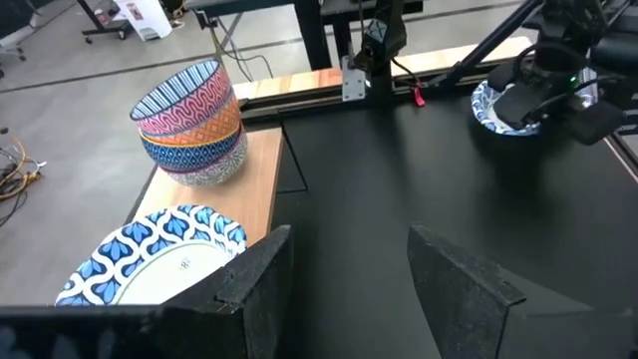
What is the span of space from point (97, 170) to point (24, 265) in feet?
2.451

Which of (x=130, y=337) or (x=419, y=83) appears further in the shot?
(x=419, y=83)

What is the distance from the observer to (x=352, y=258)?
49.6 cm

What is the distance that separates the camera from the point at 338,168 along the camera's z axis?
2.046 feet

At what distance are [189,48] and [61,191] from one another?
1.912 meters

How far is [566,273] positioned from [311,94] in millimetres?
605

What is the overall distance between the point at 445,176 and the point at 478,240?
133 millimetres

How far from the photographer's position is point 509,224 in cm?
47.5

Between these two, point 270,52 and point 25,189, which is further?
point 270,52

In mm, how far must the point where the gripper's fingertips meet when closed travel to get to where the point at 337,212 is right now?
450

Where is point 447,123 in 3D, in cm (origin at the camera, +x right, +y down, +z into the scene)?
(24.9, -11.9, 63.9)

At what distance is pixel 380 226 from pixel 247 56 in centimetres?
294.9

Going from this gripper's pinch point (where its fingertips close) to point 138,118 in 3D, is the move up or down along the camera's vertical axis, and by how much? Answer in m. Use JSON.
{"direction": "up", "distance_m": 0.090}

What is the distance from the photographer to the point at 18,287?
174.5 cm

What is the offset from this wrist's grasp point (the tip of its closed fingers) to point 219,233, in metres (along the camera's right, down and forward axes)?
(-0.116, 0.034, 0.224)

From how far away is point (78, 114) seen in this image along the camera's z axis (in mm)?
2951

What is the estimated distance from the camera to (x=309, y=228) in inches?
21.59

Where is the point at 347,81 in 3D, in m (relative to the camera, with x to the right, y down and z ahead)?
(0.061, -0.242, 0.767)

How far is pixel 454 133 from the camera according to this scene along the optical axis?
2.030 ft

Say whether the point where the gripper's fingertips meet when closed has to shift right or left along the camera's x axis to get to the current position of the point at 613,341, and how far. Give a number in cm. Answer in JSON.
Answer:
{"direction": "right", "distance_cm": 2.6}

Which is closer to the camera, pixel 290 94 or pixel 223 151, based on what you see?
pixel 223 151

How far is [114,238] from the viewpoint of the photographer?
0.330 meters

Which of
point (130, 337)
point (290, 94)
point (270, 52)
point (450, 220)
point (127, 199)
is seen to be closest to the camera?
point (130, 337)

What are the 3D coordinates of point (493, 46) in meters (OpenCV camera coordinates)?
(0.333, -0.264, 0.619)

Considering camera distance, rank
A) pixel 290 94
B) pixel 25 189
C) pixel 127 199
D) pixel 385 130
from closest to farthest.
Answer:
pixel 385 130
pixel 290 94
pixel 127 199
pixel 25 189

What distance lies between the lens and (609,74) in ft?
1.246

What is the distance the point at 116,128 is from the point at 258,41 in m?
1.544
